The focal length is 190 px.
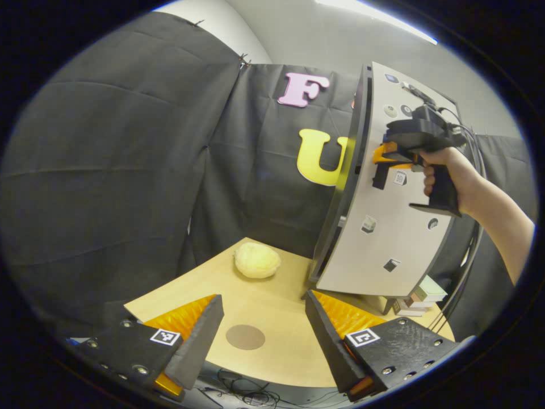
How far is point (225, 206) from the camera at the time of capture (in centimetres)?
105.2

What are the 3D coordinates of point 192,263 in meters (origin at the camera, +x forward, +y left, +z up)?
(1.138, 0.570, -0.481)

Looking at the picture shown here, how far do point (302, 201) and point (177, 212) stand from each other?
0.70 metres

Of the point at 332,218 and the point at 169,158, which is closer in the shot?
the point at 332,218

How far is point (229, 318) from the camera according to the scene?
0.42 metres

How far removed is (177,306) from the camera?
404 millimetres

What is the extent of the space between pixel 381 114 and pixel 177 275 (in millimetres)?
1381

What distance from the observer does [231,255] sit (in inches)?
32.30

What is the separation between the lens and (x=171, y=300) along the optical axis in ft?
1.37

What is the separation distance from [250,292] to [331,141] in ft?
3.00

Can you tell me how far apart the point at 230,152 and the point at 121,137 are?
0.63 metres

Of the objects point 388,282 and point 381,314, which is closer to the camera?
point 388,282

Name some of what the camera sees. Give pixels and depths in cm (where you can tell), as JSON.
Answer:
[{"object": "door", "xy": [385, 238]}, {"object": "round brown coaster", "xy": [245, 337], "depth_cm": 36.4}, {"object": "pale yellow fluffy ball", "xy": [257, 260], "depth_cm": 65.5}, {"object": "wooden table", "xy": [271, 363]}]

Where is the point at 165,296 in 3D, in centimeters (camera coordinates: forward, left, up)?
(42.5, 33.2, -32.7)

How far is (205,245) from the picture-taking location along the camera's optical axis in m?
1.13

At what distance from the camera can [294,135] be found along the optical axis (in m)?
0.95

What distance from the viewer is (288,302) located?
0.56 metres

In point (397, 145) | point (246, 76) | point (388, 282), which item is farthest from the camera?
point (246, 76)
